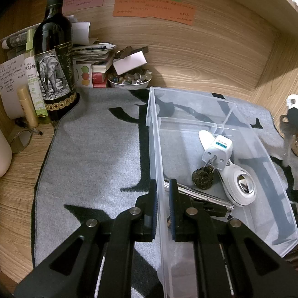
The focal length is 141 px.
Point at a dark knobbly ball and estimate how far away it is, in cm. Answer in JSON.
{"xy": [202, 177], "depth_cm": 18.4}
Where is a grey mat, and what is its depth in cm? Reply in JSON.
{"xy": [95, 149], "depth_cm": 20.2}
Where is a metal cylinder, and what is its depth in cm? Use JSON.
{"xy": [201, 196], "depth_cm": 16.6}
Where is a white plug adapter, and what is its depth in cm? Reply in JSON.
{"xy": [219, 149], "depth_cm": 16.8}
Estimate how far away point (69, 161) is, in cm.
17.8
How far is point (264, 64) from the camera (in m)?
0.35
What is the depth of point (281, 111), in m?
0.33
